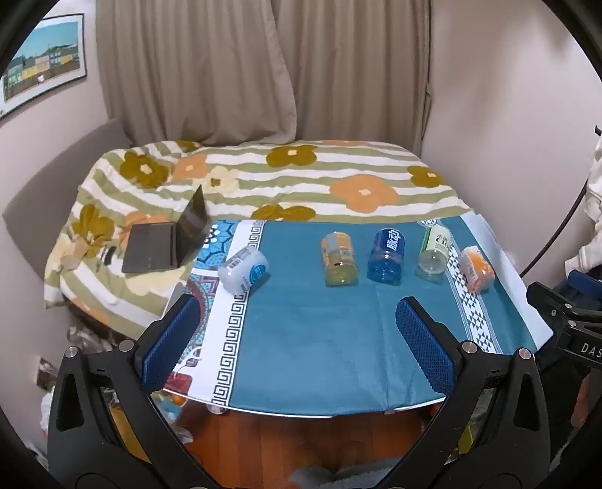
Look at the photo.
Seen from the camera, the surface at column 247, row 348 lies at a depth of 12.5 in.
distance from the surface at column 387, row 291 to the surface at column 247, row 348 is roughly 10.2 in
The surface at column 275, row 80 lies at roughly 42.4 in from the camera.
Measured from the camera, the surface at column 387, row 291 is 15.3 in away.
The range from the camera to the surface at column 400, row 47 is 40.4 in.
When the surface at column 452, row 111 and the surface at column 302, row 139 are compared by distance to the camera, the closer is the surface at column 452, row 111.
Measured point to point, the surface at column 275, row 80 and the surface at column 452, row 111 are 40.2 in apart.
